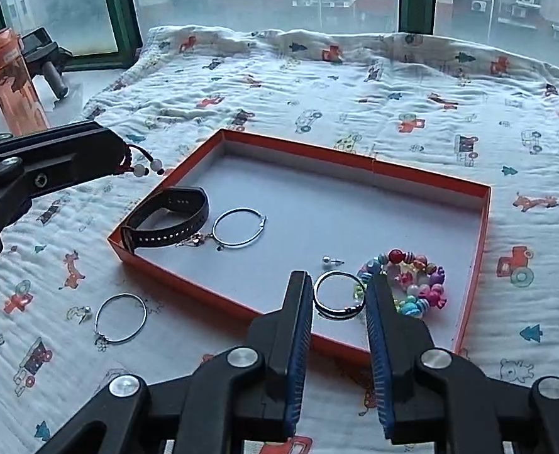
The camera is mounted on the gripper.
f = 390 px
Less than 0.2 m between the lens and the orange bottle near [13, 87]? no
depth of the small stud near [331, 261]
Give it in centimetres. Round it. approx. 32 cm
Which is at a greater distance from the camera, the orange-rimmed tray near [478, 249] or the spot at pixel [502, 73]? the spot at pixel [502, 73]
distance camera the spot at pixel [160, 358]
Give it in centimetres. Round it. approx. 28 cm
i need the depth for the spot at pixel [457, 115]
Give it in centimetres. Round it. approx. 45 cm
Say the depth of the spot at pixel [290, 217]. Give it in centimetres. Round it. approx. 37 cm
